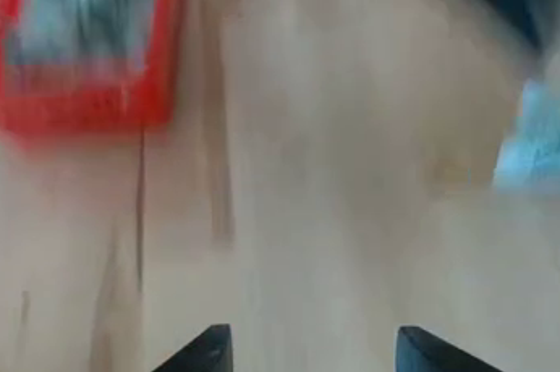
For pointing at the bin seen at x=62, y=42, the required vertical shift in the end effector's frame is up.
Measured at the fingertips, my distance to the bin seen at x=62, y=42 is 0.218 metres.
